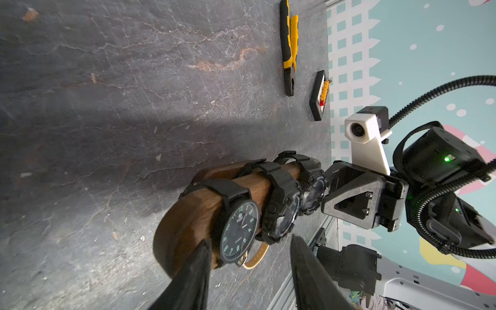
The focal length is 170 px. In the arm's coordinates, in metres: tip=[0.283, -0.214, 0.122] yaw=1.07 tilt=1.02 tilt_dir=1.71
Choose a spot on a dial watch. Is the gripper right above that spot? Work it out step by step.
Dial watch: pixel (239, 231)
Going straight down, the gripper lands at: (226, 239)
Offset right in the picture ≈ 0.013 m
Offset up in the picture ≈ 0.001 m
Picture right, in the arm's axes = (cos(yaw), sin(yaw)) = (cos(1.07), sin(1.07)) = (0.480, 0.877)
Picture up, in the arm's axes = (-sin(yaw), cos(yaw)) = (-0.877, 0.480)
Move = offset right * picture right + offset up * picture up = 0.013 * (0.480, 0.877) + 0.001 * (-0.877, 0.480) = (0.005, 0.012) m
Goal = tip + move = (0.283, -0.214) + (0.005, 0.012) = (0.288, -0.202) m
Length of the move = sqrt(0.005^2 + 0.012^2) = 0.013 m
Lined up (within 0.02 m)? 0.013 < 0.02, so yes
